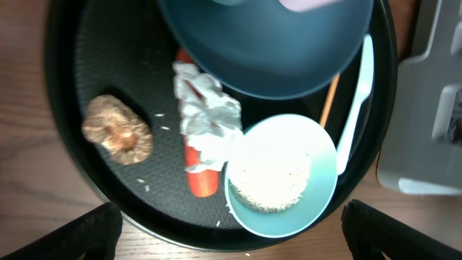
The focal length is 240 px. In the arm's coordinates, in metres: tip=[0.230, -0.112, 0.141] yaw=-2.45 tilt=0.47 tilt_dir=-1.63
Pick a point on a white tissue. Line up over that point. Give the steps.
White tissue: pixel (211, 126)
Going straight down, the gripper lands at: (186, 151)
Offset right in the picture ~ 0.014 m
Offset up in the picture ~ 0.026 m
Picture right, in the arm's axes = (cos(yaw), sin(yaw)) = (cos(-2.45), sin(-2.45)) = (-0.770, -0.638)
Picture up, in the arm's axes = (-sin(yaw), cos(yaw)) = (0.638, -0.770)
Move = offset right * picture right + offset up * picture up = 0.014 * (-0.770, -0.638) + 0.026 * (0.638, -0.770) = (0.006, -0.029) m
New position = tip + move = (0.230, -0.112) + (0.006, -0.029) = (0.236, -0.141) m
Length of the move = sqrt(0.006**2 + (-0.029)**2) = 0.030 m
Lined up already (within 0.02 m)? 0.030 >= 0.02, so no
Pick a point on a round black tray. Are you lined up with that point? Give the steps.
Round black tray: pixel (76, 71)
Going straight down, the gripper lands at: (186, 151)
Offset right in the picture ~ -0.089 m
Offset up in the picture ~ 0.070 m
Picture right, in the arm's axes = (cos(yaw), sin(yaw)) = (cos(-2.45), sin(-2.45)) = (-0.770, -0.638)
Picture up, in the arm's axes = (-sin(yaw), cos(yaw)) = (0.638, -0.770)
Move = offset right * picture right + offset up * picture up = -0.089 * (-0.770, -0.638) + 0.070 * (0.638, -0.770) = (0.113, 0.003) m
New position = tip + move = (0.230, -0.112) + (0.113, 0.003) = (0.343, -0.109) m
Length of the move = sqrt(0.113**2 + 0.003**2) = 0.113 m
Lined up (within 0.02 m)? 0.113 >= 0.02, so no
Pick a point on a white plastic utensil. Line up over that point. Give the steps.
White plastic utensil: pixel (366, 69)
Going straight down, the gripper lands at: (186, 151)
Offset right in the picture ~ 0.217 m
Offset up in the picture ~ 0.086 m
Picture right, in the arm's axes = (cos(yaw), sin(yaw)) = (cos(-2.45), sin(-2.45)) = (-0.770, -0.638)
Picture up, in the arm's axes = (-sin(yaw), cos(yaw)) = (0.638, -0.770)
Move = offset right * picture right + offset up * picture up = 0.217 * (-0.770, -0.638) + 0.086 * (0.638, -0.770) = (-0.112, -0.205) m
New position = tip + move = (0.230, -0.112) + (-0.112, -0.205) = (0.118, -0.317) m
Length of the move = sqrt((-0.112)**2 + (-0.205)**2) = 0.234 m
Lined up already (within 0.02 m)? 0.234 >= 0.02, so no
